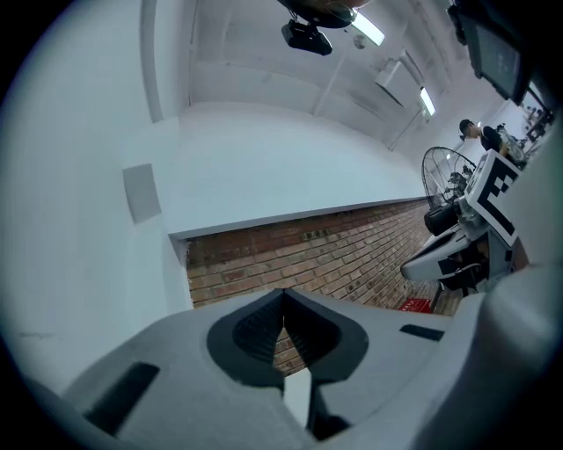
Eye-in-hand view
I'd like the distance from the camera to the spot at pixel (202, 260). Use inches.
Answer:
Roughly 24.6 inches
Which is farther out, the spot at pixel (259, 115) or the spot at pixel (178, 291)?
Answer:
The spot at pixel (259, 115)
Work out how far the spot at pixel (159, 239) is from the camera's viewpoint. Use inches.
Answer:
Roughly 16.7 inches
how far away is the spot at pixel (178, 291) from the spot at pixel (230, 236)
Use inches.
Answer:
Roughly 15.0 inches
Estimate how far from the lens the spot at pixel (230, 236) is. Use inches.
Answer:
Roughly 28.5 inches
